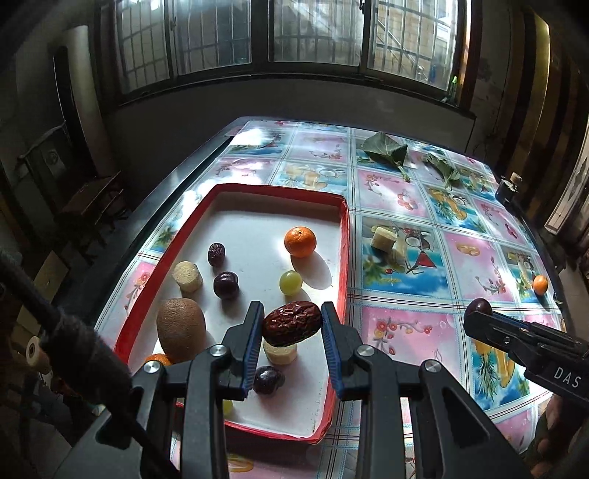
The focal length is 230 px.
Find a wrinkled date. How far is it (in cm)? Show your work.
Location: (295, 321)
Endpoints: (283, 305), (299, 341)
Span in the image = sqrt((299 - 283)**2 + (341 - 305)**2) = 39 px
True span ~ 2.0 cm
Distance = focal length * true span / span in the image = 230 * 2.0 / 39 = 11.8 cm
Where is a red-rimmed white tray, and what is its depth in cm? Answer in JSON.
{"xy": [250, 218], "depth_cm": 31.6}
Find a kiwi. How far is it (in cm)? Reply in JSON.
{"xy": [180, 318], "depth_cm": 17.2}
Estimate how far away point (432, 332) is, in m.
0.203
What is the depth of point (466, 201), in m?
0.379
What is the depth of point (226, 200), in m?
0.335
